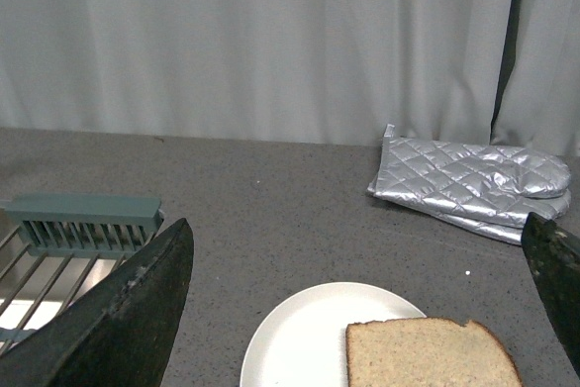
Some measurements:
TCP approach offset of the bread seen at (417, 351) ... 12.9 cm
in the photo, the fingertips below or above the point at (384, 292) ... Above
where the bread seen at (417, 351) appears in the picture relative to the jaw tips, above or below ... Below
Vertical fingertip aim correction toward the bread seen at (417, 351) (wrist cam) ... Down
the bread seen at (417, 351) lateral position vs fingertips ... Right by 7.7 cm
